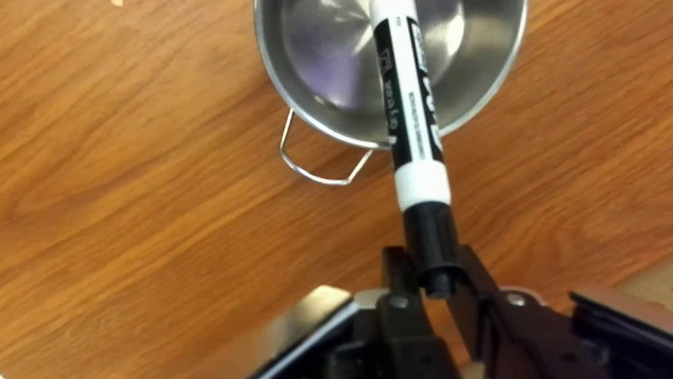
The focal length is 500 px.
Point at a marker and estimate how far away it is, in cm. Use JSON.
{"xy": [409, 107], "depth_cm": 17.2}
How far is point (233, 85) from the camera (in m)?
0.251
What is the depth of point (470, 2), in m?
0.224
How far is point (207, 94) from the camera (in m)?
0.252
